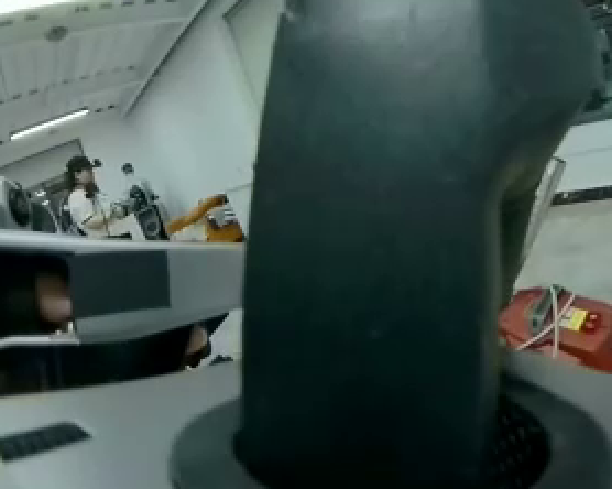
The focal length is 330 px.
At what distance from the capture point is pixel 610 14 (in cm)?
104.5

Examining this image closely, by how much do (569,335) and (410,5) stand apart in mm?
737

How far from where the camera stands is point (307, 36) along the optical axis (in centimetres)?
5.5

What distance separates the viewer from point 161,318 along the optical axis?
11.2 centimetres

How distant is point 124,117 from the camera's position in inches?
229.74

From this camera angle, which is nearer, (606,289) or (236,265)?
(236,265)

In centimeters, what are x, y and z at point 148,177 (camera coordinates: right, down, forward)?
(-295.6, -113.0, 615.7)

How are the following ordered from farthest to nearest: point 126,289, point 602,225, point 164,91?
point 164,91 → point 602,225 → point 126,289

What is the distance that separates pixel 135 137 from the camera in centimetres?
598.8

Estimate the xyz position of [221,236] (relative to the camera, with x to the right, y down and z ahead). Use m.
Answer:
(-0.932, -0.070, 3.801)

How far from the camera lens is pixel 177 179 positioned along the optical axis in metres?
5.435

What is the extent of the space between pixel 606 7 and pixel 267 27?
9.360 ft

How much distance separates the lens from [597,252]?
1160mm

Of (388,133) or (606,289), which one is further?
(606,289)

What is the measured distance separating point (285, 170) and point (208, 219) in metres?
3.895

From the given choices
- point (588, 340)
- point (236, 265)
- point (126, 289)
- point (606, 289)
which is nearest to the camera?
point (126, 289)

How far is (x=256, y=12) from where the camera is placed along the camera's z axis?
2.828m

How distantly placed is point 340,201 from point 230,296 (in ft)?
0.259

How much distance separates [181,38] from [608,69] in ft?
14.625

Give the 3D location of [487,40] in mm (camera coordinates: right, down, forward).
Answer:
(32, -37, 46)

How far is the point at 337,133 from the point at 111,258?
0.082 metres

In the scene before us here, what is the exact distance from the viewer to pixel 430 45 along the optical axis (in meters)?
0.049

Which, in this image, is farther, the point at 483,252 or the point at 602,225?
the point at 602,225
